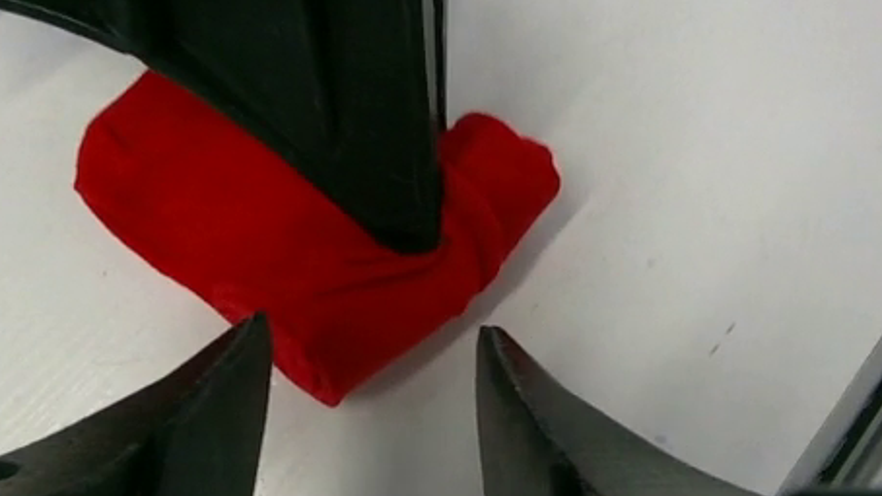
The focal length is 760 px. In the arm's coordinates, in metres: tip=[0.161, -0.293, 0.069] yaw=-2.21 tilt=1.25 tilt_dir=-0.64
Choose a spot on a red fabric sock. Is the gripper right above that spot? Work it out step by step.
Red fabric sock: at (218, 214)
Where the gripper would land: (381, 396)
Error right in the picture ≈ -0.043 m
Error up in the picture ≈ 0.043 m
Picture right, in the arm's axes = (cos(yaw), sin(yaw)) = (cos(-2.21), sin(-2.21)) = (-0.597, -0.803)
Picture up, in the arm's axes = (-sin(yaw), cos(yaw)) = (0.803, -0.597)
Move = error right × picture right + error up × picture up = -0.043 × (-0.597, -0.803) + 0.043 × (0.803, -0.597) = (0.060, 0.009) m
Target = tip + move = (0.161, -0.293) + (0.060, 0.009) = (0.221, -0.284) m
Length of the move = √(0.060² + 0.009²) = 0.061 m
Lined up (within 0.02 m)? 0.061 ≥ 0.02, so no
